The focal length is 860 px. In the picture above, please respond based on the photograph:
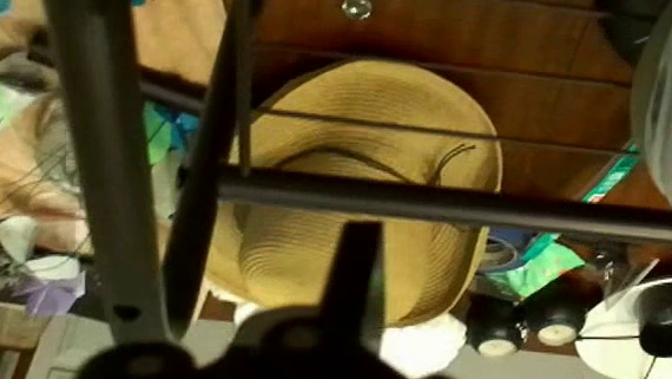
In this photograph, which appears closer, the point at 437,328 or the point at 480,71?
the point at 480,71

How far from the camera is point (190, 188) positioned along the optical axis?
12.54 inches

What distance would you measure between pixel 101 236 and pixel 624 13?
494mm

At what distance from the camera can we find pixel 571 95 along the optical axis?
68.3 cm

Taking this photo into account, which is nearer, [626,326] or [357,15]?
[357,15]

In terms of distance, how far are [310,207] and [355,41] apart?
0.367 metres

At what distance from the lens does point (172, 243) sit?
30.4 centimetres

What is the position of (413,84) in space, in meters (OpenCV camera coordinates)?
(0.061, -0.083, 0.675)

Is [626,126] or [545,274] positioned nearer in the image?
[626,126]

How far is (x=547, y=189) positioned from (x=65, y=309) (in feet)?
1.497

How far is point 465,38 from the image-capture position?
0.656m

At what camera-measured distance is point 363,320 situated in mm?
128

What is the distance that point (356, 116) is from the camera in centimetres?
68.5

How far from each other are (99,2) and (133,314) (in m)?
0.097

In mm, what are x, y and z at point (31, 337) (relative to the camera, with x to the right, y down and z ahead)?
(-579, 283, 1773)

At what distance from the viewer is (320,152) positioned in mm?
695

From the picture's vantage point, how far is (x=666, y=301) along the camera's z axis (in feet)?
2.782

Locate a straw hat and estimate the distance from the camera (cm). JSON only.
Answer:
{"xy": [381, 110], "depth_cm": 68.4}
